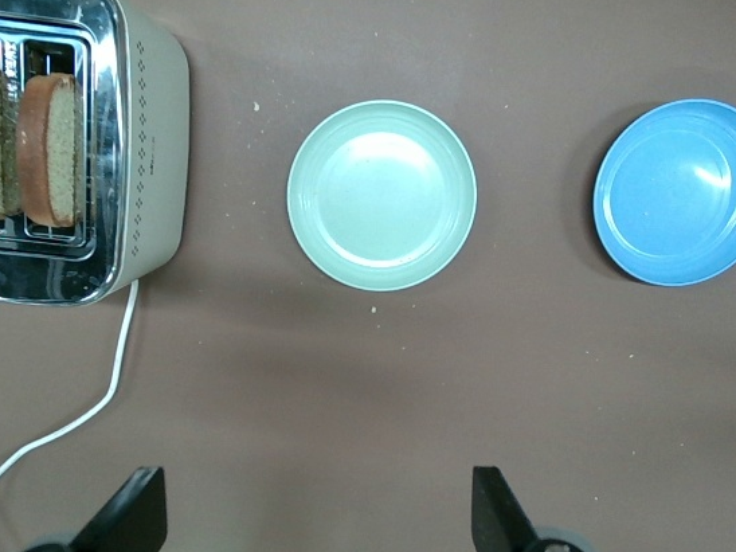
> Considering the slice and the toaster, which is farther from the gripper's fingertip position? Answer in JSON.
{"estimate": "toaster"}
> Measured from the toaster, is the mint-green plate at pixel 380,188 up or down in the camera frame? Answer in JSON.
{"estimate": "down"}
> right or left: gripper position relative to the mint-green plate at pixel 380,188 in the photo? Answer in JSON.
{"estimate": "left"}
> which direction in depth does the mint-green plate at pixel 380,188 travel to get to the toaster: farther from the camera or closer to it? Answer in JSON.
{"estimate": "closer"}
